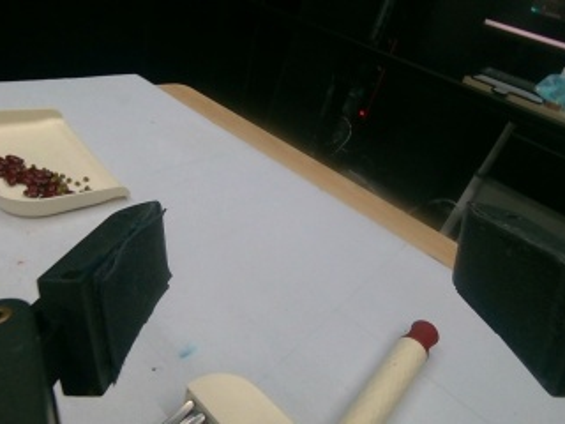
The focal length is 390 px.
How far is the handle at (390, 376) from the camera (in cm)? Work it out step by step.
Physical size ≈ 2.2 cm
Edge pixels: (379, 368), (407, 389)
Size in the image = √((407 - 379)² + (389 - 368)²) = 35 px
Depth = focal length · physical size / size in the image = 390 · 2.2 / 35 = 24.5 cm
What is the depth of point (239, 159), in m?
0.487
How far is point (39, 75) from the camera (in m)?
1.157
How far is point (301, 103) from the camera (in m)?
1.565
